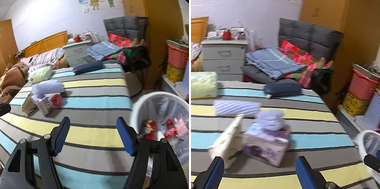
The surface at (248, 133) appears at a camera distance of 196 millimetres.
The surface at (282, 67) appears at a camera distance of 801 millimetres.
The surface at (266, 123) appears at a camera distance of 199 millimetres.
